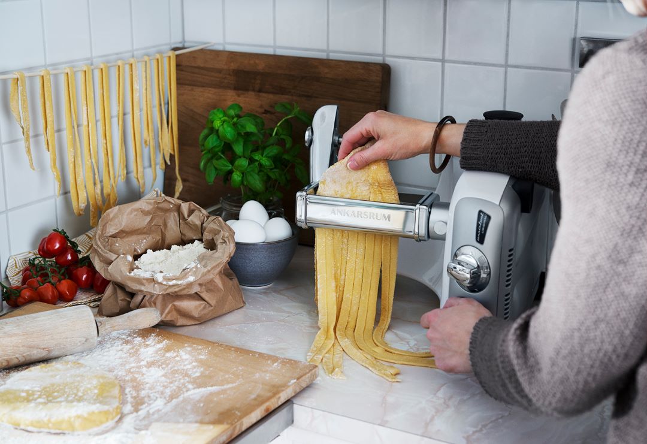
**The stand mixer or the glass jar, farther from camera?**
glass jar

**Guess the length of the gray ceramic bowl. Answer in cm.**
11

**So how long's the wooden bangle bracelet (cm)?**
8

